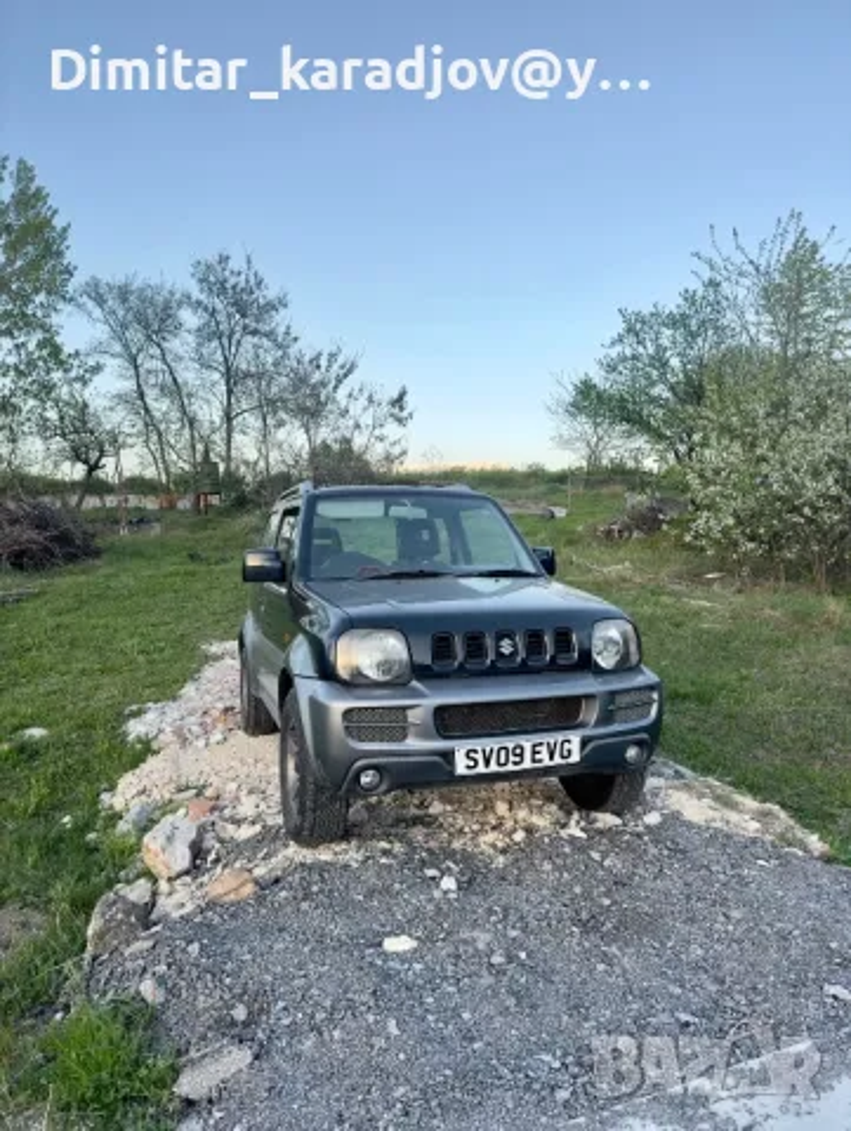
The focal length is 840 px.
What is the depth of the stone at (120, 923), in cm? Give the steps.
Endpoints: (151, 881), (89, 957)
Actual size ≈ 40.1 cm
Size in the image = √((151 - 89)² + (957 - 881)²) = 98 px
Distance = focal length × actual size / size in the image = 840 × 40.1 / 98 = 343.7 cm
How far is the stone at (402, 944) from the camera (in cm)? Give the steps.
Endpoints: (382, 946), (417, 942)
Actual size ≈ 13.3 cm
Size in the image = √((417 - 382)² + (946 - 942)²) = 35 px
Distance = focal length × actual size / size in the image = 840 × 13.3 / 35 = 319.2 cm
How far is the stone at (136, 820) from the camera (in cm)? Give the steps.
Endpoints: (151, 801), (121, 835)
Actual size ≈ 25.1 cm
Size in the image = √((151 - 121)² + (835 - 801)²) = 45 px
Distance = focal length × actual size / size in the image = 840 × 25.1 / 45 = 468.5 cm
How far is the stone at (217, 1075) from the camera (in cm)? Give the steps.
Endpoints: (179, 1098), (244, 1045)
Actual size ≈ 25.1 cm
Size in the image = √((244 - 179)² + (1098 - 1045)²) = 84 px
Distance = focal length × actual size / size in the image = 840 × 25.1 / 84 = 251.0 cm
